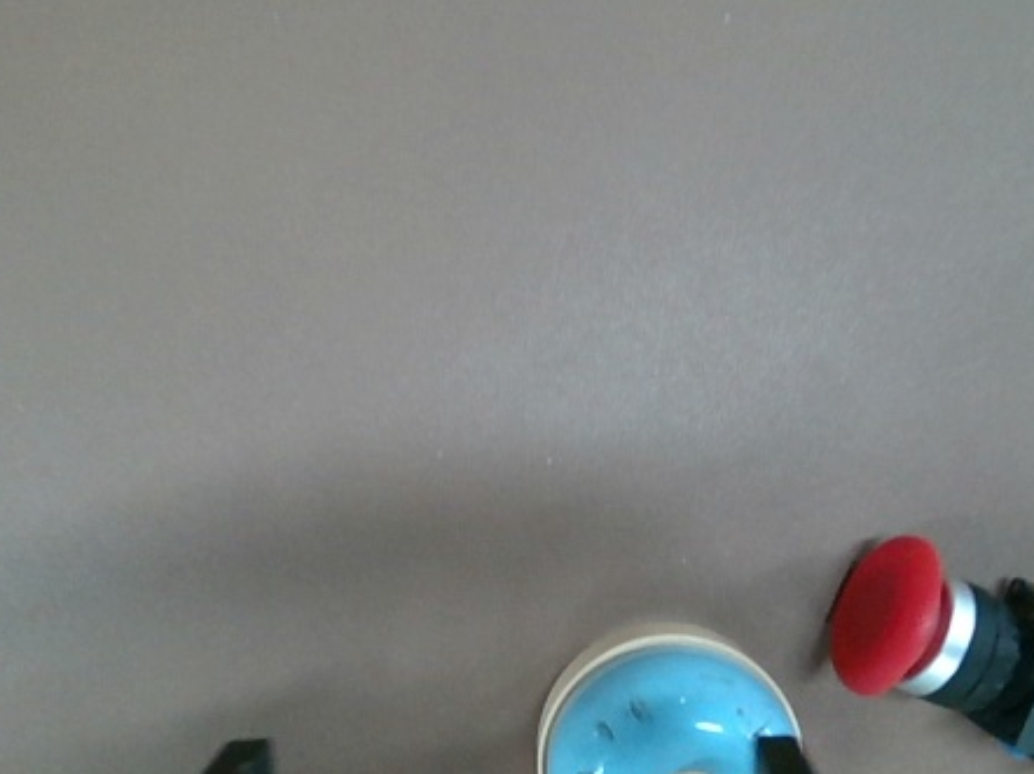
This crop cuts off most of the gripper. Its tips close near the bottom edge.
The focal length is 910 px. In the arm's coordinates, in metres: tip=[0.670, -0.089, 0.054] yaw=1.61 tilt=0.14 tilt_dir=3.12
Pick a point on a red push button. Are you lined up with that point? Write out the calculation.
Red push button: at (918, 620)
Spot straight below the gripper: (523, 679)
Offset right in the picture ≈ 0.085 m
Offset up in the picture ≈ 0.019 m
Picture right, in the arm's axes = (cos(yaw), sin(yaw)) = (cos(1.61), sin(1.61)) = (-0.039, 0.999)
Picture up, in the arm's axes = (-sin(yaw), cos(yaw)) = (-0.999, -0.039)
Move = offset right × picture right + offset up × picture up = 0.085 × (-0.039, 0.999) + 0.019 × (-0.999, -0.039) = (-0.022, 0.084) m
Goal = tip + move = (0.670, -0.089) + (-0.022, 0.084) = (0.648, -0.005) m
Distance to move = √((-0.022)² + 0.084²) = 0.087 m
Lined up (within 0.02 m)? 0.087 ≥ 0.02, so no
